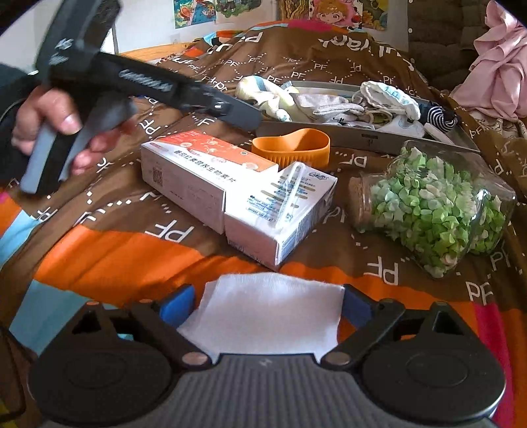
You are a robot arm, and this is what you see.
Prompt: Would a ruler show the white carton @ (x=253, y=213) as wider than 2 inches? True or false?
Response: True

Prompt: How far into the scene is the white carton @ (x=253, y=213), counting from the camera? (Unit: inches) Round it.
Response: 8

